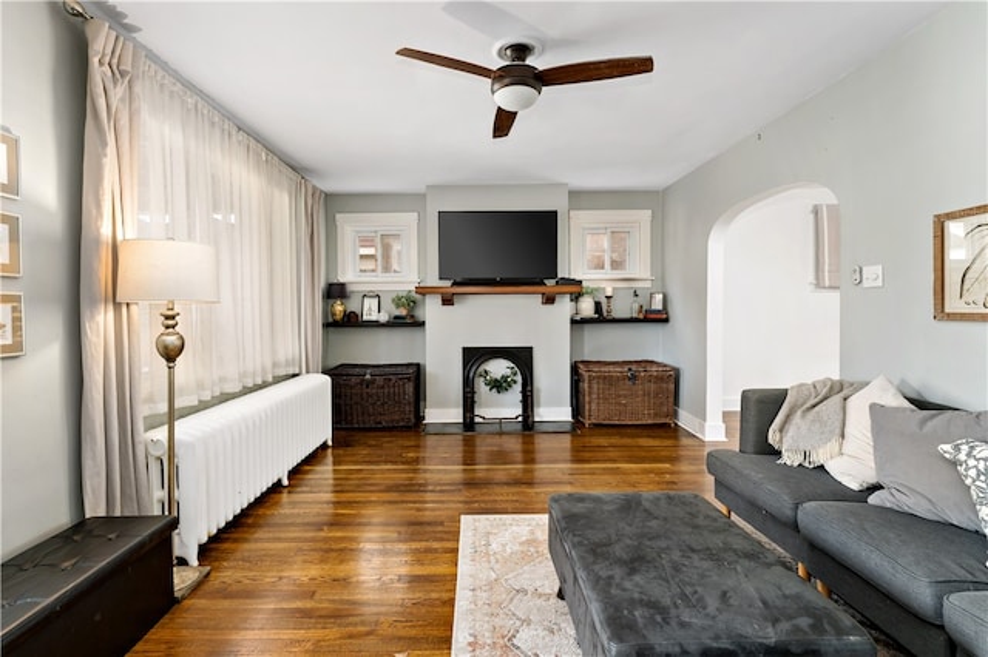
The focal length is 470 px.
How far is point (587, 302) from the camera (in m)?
5.494
